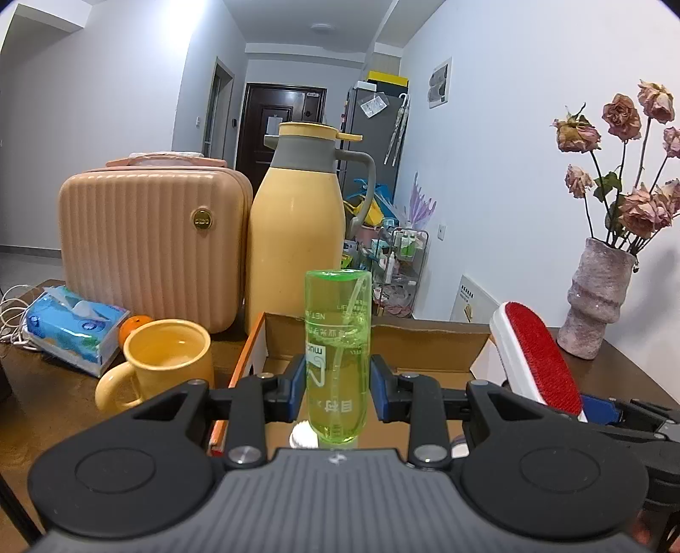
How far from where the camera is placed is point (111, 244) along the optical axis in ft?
1.16

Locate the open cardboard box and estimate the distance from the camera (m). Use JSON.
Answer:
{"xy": [425, 336], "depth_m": 0.415}

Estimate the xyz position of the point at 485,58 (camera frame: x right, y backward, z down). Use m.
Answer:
(0.779, -1.242, -1.199)

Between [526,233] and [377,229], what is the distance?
4.819ft

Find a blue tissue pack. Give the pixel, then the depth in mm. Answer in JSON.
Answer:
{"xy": [72, 326], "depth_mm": 282}

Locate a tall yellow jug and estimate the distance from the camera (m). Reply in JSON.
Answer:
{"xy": [298, 238], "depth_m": 0.396}

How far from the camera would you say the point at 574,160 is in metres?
0.76

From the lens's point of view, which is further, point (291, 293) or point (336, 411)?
point (291, 293)

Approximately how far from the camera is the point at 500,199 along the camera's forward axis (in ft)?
4.03

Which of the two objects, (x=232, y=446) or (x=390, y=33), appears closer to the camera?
(x=232, y=446)

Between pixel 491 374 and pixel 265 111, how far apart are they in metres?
4.62

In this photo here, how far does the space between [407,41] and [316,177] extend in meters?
3.38

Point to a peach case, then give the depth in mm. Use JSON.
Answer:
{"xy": [149, 247], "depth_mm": 365}

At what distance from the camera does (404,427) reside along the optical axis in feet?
1.08

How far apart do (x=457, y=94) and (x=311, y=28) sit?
8.157 ft

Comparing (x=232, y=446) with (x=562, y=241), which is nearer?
(x=232, y=446)

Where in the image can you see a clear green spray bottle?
(338, 340)

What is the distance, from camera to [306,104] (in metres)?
4.00

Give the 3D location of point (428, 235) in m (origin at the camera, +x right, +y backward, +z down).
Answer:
(0.575, -1.977, -0.311)

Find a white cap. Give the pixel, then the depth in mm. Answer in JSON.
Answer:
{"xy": [303, 436], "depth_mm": 275}

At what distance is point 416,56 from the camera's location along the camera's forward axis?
2.36 metres

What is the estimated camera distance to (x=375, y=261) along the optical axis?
2.34 meters

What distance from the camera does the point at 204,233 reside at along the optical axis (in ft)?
1.22
